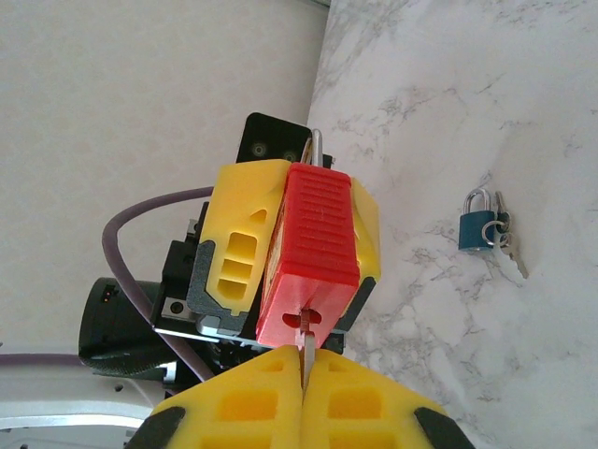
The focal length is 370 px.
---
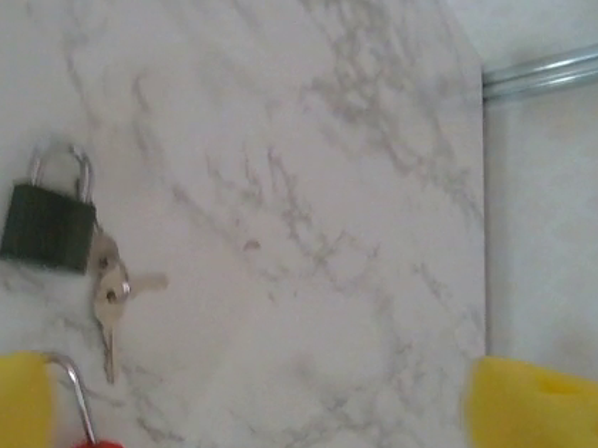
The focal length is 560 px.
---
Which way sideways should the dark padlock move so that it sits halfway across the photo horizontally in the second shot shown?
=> Right
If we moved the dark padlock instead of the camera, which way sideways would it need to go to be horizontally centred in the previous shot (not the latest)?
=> Left
